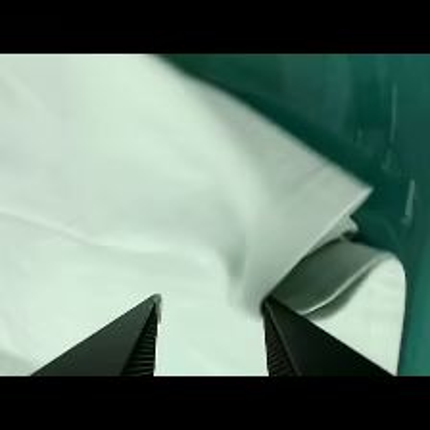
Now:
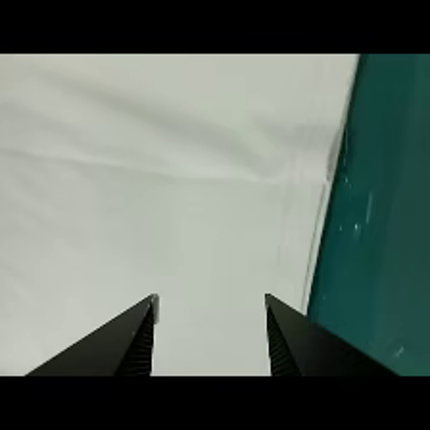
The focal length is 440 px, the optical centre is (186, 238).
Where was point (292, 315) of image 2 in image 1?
on the gripper
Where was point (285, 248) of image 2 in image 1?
hidden
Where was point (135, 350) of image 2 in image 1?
on the gripper
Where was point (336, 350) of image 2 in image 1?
on the gripper
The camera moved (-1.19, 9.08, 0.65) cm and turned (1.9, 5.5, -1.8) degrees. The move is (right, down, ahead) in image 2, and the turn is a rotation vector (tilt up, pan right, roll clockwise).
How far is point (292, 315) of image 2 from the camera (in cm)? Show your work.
Same point in image 1: it moves with the camera, so can't triangulate
Estimated depth: about 14.1 cm
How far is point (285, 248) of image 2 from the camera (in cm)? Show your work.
Same point in image 1: hidden, so can't triangulate
Estimated depth: about 30.9 cm
